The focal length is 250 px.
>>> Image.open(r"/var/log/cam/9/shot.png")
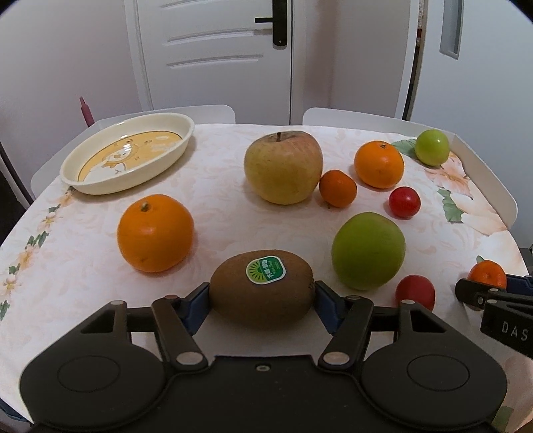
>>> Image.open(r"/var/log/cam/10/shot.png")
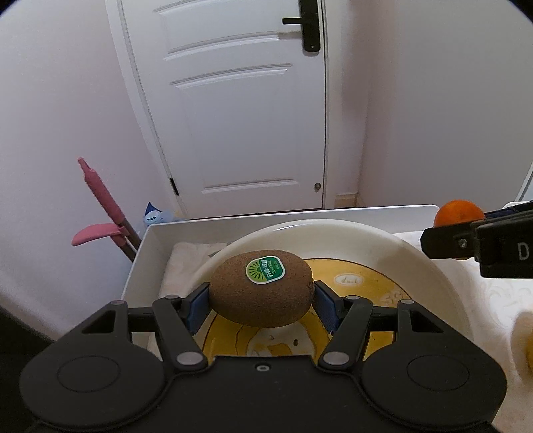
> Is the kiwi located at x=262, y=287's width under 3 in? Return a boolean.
True
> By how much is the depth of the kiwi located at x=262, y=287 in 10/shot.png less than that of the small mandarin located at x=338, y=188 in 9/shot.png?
3.4 in.
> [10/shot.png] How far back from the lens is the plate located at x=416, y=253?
6.2 in.
